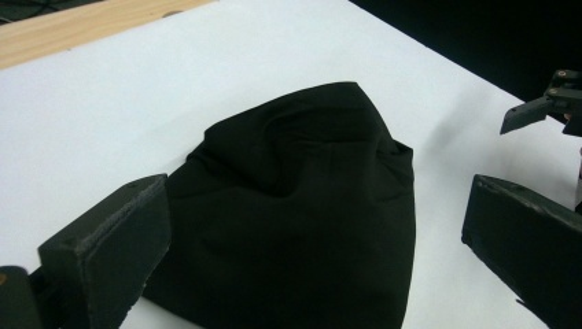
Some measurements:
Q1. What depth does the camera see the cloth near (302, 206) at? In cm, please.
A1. 17.1 centimetres.

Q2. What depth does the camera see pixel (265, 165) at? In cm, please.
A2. 21.6 centimetres.

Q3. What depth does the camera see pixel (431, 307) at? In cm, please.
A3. 23.1 centimetres.

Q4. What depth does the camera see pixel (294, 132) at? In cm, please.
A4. 21.9 centimetres.

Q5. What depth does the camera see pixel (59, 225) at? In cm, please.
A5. 20.4 centimetres.

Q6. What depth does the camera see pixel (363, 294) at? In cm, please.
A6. 16.7 centimetres.

